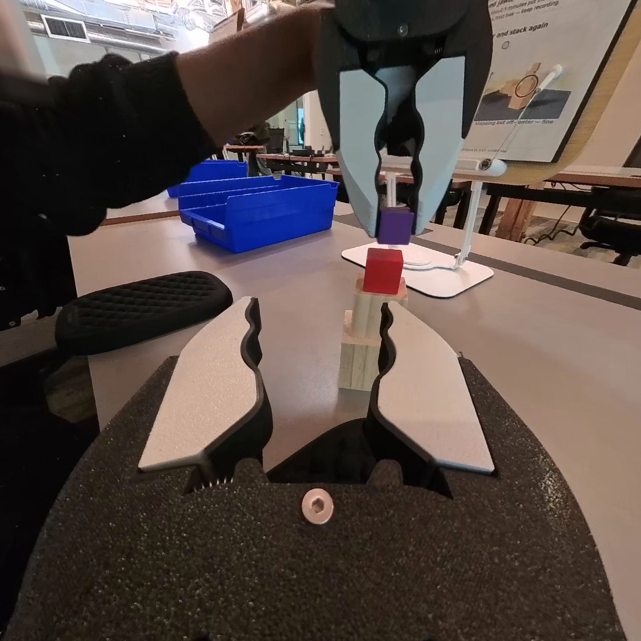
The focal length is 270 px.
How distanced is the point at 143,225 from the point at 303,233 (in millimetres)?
414

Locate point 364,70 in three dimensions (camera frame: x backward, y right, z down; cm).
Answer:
(-16.0, 2.6, -14.9)

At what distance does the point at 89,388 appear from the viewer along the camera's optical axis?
44.29 inches

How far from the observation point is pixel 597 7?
240mm

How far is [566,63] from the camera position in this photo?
0.847 ft

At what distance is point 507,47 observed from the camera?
28.9 centimetres

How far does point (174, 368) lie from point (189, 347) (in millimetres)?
11

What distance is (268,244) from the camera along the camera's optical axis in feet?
1.81

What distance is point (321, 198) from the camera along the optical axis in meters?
0.59

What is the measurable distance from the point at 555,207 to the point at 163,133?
496.3 centimetres

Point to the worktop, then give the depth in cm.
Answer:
[520,347], 28.7 cm

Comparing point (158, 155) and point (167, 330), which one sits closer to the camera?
point (158, 155)

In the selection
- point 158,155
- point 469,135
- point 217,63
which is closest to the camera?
point 217,63

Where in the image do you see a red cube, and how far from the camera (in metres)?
[383,270], 0.185 metres

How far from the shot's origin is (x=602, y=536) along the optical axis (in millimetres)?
149

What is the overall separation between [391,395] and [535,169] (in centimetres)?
35.0

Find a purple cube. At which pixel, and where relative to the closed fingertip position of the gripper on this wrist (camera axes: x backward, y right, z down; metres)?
(395, 229), offset (-0.024, 0.047, -0.047)

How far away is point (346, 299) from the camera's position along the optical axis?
37.1 cm

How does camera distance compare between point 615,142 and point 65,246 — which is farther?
point 615,142

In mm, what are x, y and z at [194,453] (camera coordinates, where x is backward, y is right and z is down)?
(-61, -29, 30)
